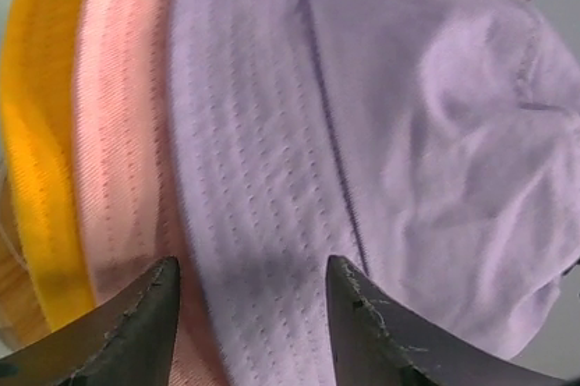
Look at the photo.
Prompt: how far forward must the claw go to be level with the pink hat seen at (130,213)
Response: About 0.9cm, forward only.

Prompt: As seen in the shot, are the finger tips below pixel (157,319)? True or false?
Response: False.

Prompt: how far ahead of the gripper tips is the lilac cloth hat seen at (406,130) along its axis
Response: Still 3.6cm.

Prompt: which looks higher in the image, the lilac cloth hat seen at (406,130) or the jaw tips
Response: The lilac cloth hat seen at (406,130) is higher in the image.

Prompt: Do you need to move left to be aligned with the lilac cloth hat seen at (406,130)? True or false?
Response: False.

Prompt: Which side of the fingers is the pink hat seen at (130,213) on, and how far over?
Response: 3.1cm left, more or less.

